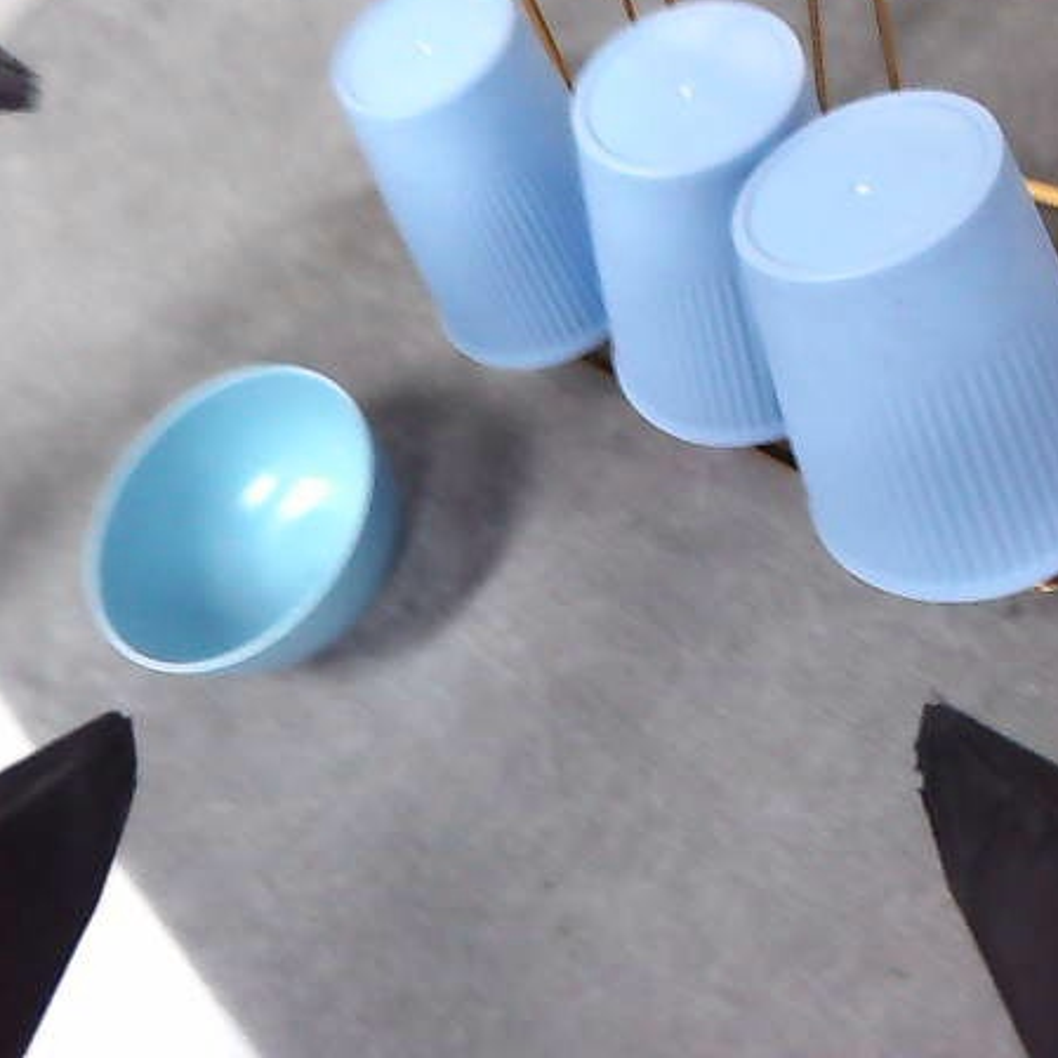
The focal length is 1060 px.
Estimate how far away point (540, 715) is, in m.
0.356
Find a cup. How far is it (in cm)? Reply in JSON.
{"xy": [960, 434], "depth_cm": 23.0}
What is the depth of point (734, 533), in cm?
35.6
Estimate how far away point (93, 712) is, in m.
0.437
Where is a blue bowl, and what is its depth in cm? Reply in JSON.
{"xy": [248, 521], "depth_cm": 42.8}
